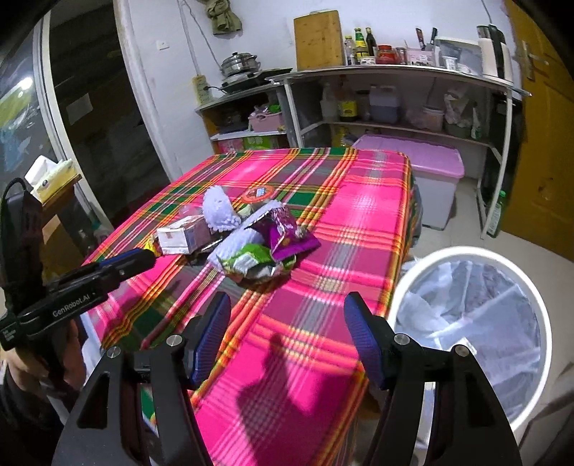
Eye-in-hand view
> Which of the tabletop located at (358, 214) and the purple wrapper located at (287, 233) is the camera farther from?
The tabletop
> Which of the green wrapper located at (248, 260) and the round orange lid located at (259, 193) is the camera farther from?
The round orange lid
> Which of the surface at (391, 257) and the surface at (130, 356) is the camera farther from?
The surface at (391, 257)
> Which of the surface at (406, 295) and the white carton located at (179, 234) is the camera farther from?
The white carton located at (179, 234)
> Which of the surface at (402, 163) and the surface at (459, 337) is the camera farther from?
The surface at (402, 163)
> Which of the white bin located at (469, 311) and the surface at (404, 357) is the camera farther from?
The white bin located at (469, 311)
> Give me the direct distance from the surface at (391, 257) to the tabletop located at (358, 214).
8.2 centimeters
